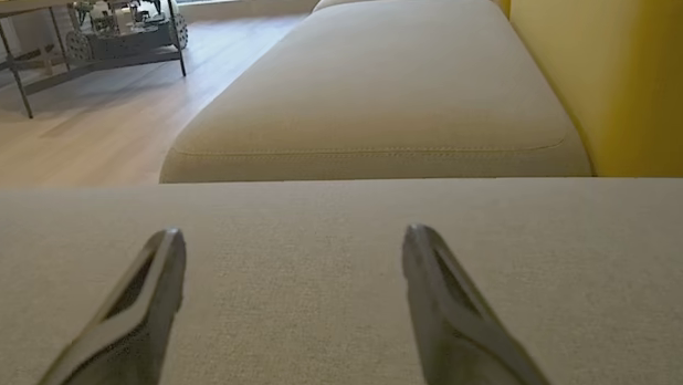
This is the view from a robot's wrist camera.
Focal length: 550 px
1. Need to know how much deeper the spot at pixel (142, 24) is than the spot at pixel (348, 77). In inches, please.
84.9 in.
2. Distance of the spot at pixel (594, 364) relative to the spot at pixel (456, 363) (inches)?
9.2 in.
3. Give the range difference of the spot at pixel (217, 345) relative to the spot at pixel (456, 363). In inches, please.
8.8 in.
4. Give an estimate of the distance between the spot at pixel (217, 345) and the spot at pixel (202, 72). In inches, please.
95.7 in.
5. What's the distance to the spot at pixel (594, 364) from the camera position (inches)?
11.0 in.
6. Nearer to camera: the spot at pixel (202, 72), or the spot at pixel (371, 6)?
The spot at pixel (371, 6).
